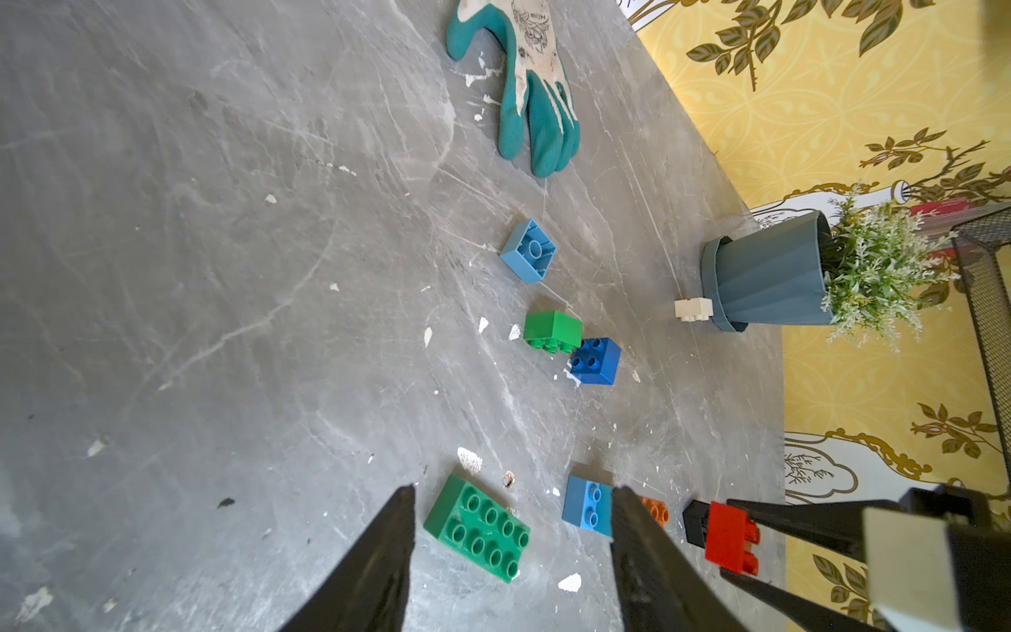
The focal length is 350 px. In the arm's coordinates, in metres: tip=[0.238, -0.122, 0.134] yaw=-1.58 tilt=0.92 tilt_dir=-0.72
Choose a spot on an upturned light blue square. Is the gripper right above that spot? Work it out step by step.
Upturned light blue square: pixel (529, 250)
Spot straight below the gripper: (357, 441)
Gap right in the picture ~ 0.106 m
Gap up in the picture ~ 0.117 m
Picture right, in the arm's axes = (cos(yaw), sin(yaw)) = (cos(-1.58), sin(-1.58)) = (-0.009, -1.000)
Picture up, in the arm's axes = (-sin(yaw), cos(yaw)) = (1.000, -0.009)
Move = gap right * picture right + gap up * picture up = 0.106 * (-0.009, -1.000) + 0.117 * (1.000, -0.009) = (0.116, -0.107) m
Target = tip + move = (0.238, -0.122) + (0.116, -0.107) = (0.354, -0.229) m
Distance to move = sqrt(0.116**2 + (-0.107)**2) = 0.158 m
Lined up (within 0.02 m)? 0.158 >= 0.02, so no
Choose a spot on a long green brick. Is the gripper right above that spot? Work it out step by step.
Long green brick: pixel (477, 529)
Spot straight below the gripper: (357, 441)
Gap right in the picture ~ 0.066 m
Gap up in the picture ~ -0.050 m
Picture right, in the arm's axes = (cos(yaw), sin(yaw)) = (cos(-1.58), sin(-1.58)) = (-0.009, -1.000)
Picture up, in the arm's axes = (-sin(yaw), cos(yaw)) = (1.000, -0.009)
Move = gap right * picture right + gap up * picture up = 0.066 * (-0.009, -1.000) + (-0.050) * (1.000, -0.009) = (-0.051, -0.066) m
Target = tip + move = (0.238, -0.122) + (-0.051, -0.066) = (0.187, -0.188) m
Distance to move = sqrt((-0.051)**2 + (-0.066)**2) = 0.083 m
Lined up (within 0.02 m)? 0.083 >= 0.02, so no
